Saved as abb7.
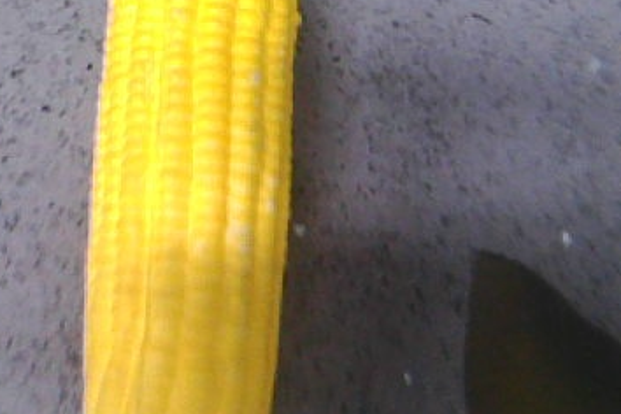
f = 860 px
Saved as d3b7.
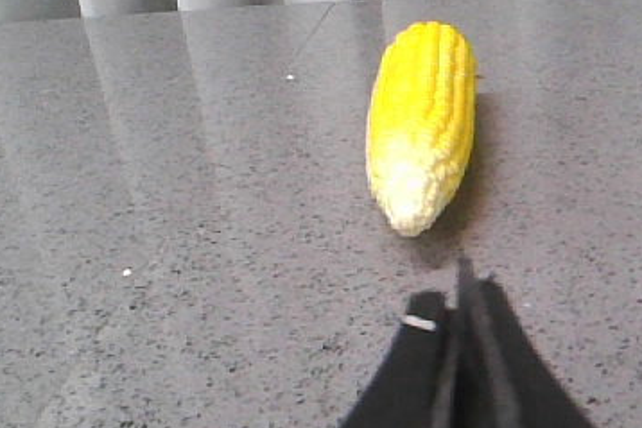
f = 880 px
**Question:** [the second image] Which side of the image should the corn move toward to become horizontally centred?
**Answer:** left

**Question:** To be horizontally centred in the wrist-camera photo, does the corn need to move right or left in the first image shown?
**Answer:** right

